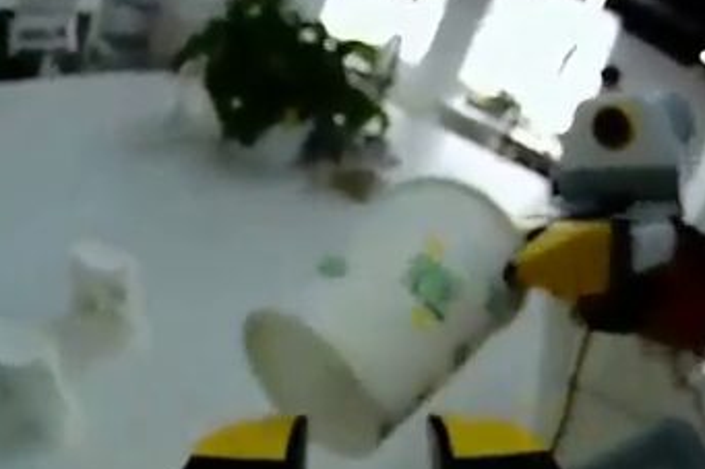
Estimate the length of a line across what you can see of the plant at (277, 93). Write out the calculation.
Physical size: about 24.7 cm
Edge pixels: (228, 139), (337, 40)
Apparent size = sqrt((337 - 228)^2 + (139 - 40)^2) = 147 px
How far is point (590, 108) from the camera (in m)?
0.222
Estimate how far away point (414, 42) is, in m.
4.967
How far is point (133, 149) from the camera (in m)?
0.665
